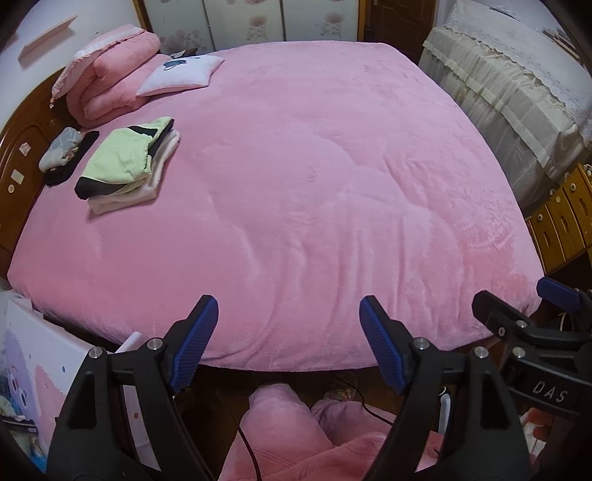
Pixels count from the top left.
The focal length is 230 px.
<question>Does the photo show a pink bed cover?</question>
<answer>yes</answer>
